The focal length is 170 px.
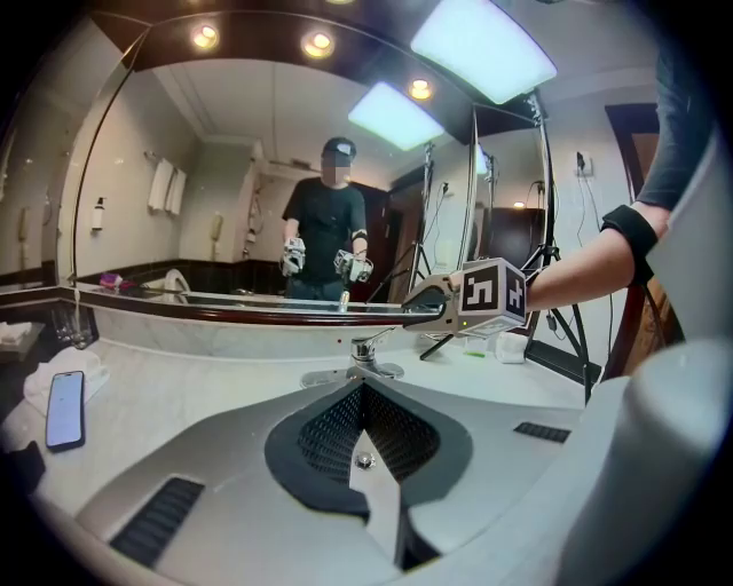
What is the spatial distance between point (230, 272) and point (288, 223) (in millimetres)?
1024

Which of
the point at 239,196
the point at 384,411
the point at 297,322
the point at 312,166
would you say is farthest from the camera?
the point at 312,166

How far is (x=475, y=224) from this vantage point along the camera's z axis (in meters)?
0.852

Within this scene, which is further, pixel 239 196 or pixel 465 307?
pixel 239 196

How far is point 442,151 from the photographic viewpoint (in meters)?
0.943

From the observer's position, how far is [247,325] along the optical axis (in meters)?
0.356

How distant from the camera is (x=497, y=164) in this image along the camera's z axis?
71.5cm

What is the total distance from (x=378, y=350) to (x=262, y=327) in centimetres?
33.9

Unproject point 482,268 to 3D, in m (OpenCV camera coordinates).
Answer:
(0.143, -0.027, 0.180)

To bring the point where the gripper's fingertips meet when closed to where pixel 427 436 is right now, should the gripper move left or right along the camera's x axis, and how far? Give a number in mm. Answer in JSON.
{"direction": "right", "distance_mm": 18}

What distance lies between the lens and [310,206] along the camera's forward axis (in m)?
0.950

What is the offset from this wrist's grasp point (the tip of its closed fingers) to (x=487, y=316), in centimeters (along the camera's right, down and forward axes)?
(12.7, -2.6, 5.2)

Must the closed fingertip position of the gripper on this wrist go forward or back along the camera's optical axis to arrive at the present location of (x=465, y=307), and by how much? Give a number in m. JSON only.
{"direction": "forward", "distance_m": 0.083}

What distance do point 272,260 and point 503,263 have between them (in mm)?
2315

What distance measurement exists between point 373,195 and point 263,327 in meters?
2.110

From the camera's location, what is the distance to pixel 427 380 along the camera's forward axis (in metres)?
0.415

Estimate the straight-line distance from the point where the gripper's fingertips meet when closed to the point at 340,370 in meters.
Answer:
0.347

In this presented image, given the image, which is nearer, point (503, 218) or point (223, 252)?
point (503, 218)

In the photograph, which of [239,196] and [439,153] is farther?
[239,196]

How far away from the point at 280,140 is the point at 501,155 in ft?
6.294

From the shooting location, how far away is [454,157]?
0.908m

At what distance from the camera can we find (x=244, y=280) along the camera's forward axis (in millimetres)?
1901

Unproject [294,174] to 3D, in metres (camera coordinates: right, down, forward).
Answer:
(-0.832, -1.443, 1.824)

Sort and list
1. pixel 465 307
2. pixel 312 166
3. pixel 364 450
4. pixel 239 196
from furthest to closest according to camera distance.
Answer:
pixel 312 166 → pixel 239 196 → pixel 364 450 → pixel 465 307

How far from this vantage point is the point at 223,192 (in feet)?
4.062

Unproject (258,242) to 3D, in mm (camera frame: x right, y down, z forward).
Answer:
(-1291, -607, 1920)

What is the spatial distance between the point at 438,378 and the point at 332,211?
1.007 m
